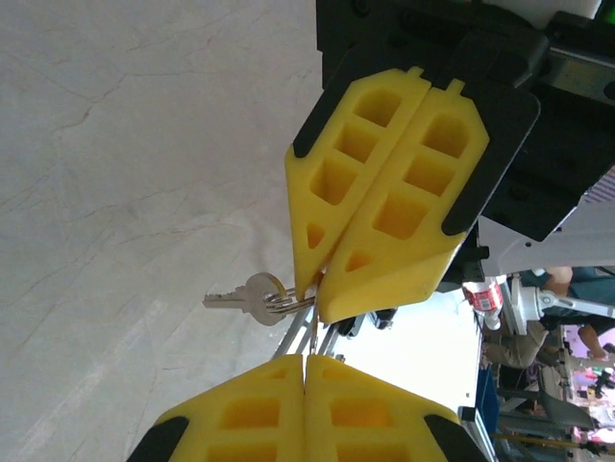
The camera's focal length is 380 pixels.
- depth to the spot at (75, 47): 9 in
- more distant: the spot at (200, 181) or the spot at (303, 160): The spot at (200, 181)
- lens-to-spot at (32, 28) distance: 8 in
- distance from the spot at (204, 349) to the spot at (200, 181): 5 in
